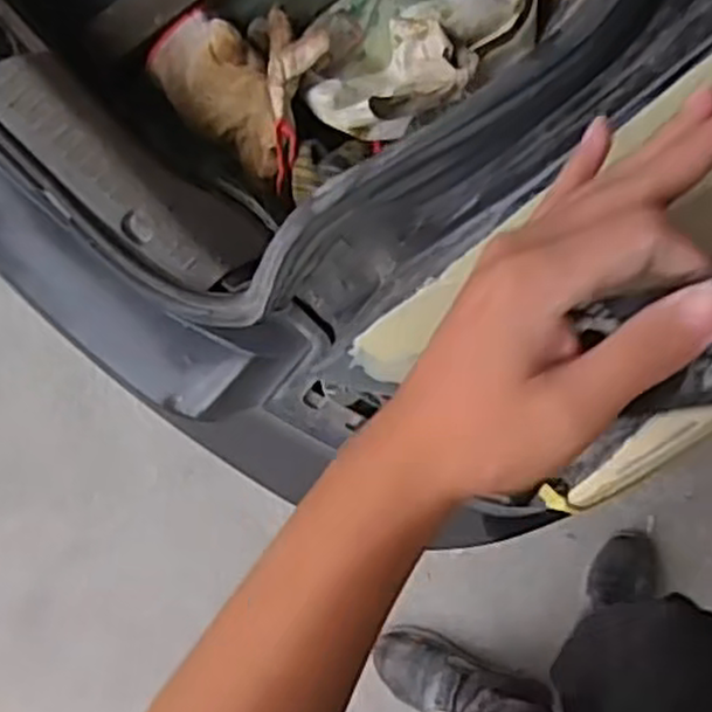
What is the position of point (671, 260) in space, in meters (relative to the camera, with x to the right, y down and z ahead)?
(0.100, -0.031, 0.281)

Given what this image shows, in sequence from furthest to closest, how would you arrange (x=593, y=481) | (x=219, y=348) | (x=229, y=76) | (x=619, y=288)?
(x=229, y=76) → (x=219, y=348) → (x=593, y=481) → (x=619, y=288)

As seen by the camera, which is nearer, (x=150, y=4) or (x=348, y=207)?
(x=348, y=207)

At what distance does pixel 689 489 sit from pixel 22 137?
1021 mm

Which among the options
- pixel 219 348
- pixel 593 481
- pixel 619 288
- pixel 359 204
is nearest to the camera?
pixel 619 288

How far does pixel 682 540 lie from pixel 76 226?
0.963m

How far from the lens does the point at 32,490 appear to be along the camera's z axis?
143.8 centimetres

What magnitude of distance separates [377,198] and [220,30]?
536 millimetres

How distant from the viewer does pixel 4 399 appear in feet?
4.768

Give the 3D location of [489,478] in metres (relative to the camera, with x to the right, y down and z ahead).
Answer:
(0.045, 0.042, 0.300)

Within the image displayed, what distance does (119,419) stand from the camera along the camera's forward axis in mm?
1407

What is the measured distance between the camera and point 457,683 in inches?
49.10

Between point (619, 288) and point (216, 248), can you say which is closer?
point (619, 288)

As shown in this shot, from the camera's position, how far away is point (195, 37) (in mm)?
961

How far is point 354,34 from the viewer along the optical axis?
0.883 m

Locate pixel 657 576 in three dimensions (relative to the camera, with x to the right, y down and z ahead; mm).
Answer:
(433, 317, 1280)

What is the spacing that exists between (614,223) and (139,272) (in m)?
0.592

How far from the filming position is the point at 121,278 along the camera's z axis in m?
0.814

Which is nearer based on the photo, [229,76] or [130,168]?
[130,168]

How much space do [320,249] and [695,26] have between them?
9.55 inches

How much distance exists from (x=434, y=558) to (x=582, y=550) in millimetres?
218

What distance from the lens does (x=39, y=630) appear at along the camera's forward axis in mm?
1426

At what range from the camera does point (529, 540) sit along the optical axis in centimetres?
132.6
